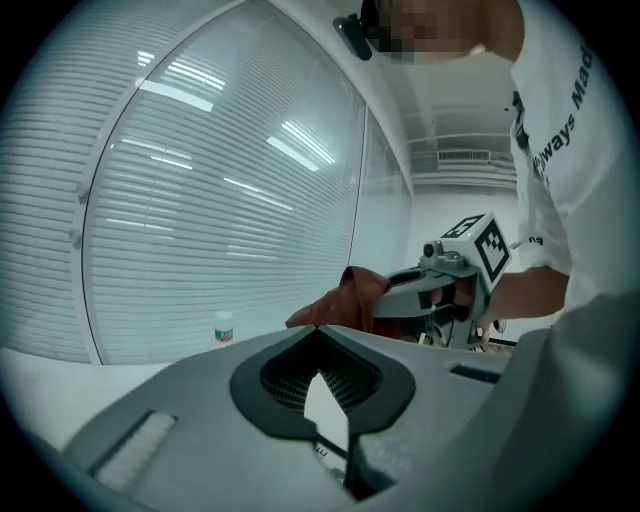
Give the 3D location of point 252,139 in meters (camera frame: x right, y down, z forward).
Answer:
(-0.150, -0.260, 0.273)

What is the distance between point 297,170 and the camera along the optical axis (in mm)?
382

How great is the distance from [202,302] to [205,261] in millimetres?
94

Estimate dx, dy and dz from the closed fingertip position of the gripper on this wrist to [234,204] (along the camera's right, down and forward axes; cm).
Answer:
(-18.5, -15.9, 17.1)

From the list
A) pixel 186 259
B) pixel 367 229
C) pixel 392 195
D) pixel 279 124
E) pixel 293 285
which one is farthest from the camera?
pixel 392 195

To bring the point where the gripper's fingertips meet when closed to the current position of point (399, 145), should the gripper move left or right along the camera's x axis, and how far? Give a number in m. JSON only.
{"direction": "right", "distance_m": 0.643}

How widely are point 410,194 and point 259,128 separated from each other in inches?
65.64

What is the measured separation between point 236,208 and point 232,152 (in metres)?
0.119

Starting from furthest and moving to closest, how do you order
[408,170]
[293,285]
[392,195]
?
[408,170] > [392,195] > [293,285]

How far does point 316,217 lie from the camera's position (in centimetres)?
46.5

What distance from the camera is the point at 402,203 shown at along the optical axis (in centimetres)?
119.6

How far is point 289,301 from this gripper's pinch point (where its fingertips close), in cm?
37.5

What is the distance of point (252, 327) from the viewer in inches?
14.66

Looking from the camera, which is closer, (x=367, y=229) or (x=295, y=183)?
(x=295, y=183)

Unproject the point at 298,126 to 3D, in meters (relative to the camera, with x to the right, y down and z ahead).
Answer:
(-0.060, -0.367, 0.351)

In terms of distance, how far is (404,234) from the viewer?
135.4cm

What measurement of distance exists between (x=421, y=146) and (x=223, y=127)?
1953mm

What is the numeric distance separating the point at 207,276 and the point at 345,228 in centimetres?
48.6

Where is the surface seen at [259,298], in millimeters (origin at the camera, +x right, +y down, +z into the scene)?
(-163, 117, 384)

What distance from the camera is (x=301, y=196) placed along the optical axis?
40.8cm

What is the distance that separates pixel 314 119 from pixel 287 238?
1.292ft

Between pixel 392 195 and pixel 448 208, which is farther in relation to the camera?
pixel 448 208

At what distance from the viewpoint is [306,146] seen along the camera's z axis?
1.267 ft

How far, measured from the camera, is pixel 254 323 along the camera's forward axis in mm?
377

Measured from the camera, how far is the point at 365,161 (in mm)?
615

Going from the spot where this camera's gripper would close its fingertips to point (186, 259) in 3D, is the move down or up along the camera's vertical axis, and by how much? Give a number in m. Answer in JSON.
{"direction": "up", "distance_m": 0.045}

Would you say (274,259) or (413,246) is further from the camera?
(413,246)
